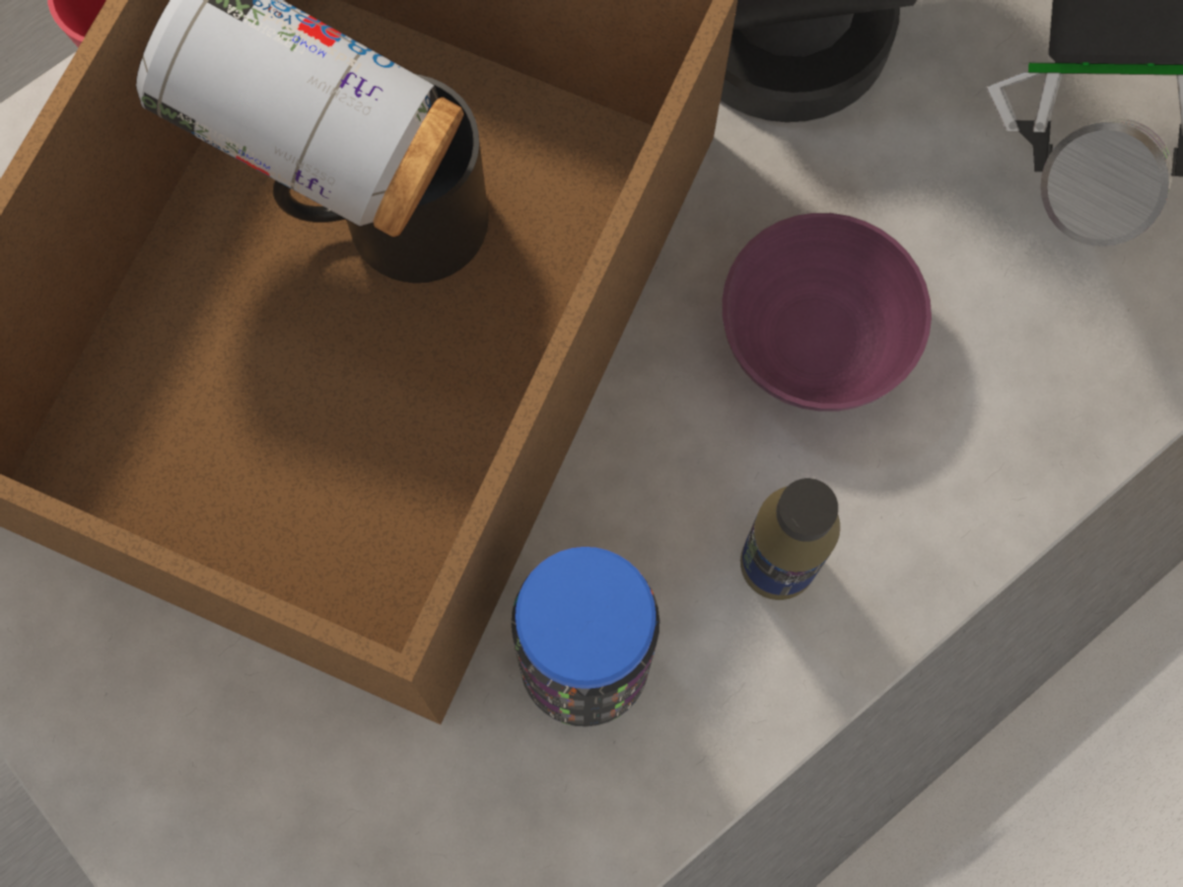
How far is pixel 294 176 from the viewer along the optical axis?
83.7cm

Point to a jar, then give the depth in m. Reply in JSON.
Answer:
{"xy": [585, 635], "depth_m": 0.784}

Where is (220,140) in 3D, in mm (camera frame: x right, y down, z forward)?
(-189, -155, 836)

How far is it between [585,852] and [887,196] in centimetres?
43.7

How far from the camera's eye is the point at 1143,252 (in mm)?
1006

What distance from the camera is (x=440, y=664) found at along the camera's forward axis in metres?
0.824

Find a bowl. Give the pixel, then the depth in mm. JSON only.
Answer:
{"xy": [826, 311], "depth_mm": 989}

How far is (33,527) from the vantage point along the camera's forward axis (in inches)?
33.93

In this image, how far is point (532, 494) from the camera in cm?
89.6

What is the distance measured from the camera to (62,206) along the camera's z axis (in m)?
0.882

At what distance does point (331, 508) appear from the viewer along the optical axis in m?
0.954

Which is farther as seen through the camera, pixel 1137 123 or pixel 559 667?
pixel 1137 123

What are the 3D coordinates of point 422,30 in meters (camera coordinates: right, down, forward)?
(-0.107, -0.262, 1.038)

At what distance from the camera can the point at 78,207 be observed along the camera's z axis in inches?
35.41

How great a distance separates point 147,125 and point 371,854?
432 mm

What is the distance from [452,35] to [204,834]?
503 millimetres

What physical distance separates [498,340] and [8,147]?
1.092ft

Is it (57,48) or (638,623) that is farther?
(57,48)

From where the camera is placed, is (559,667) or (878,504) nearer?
(559,667)
